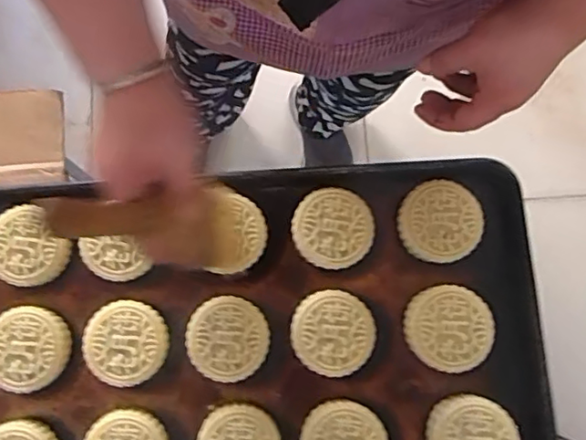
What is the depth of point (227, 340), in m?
0.506
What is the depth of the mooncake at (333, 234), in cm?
52.9
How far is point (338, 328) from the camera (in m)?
0.499
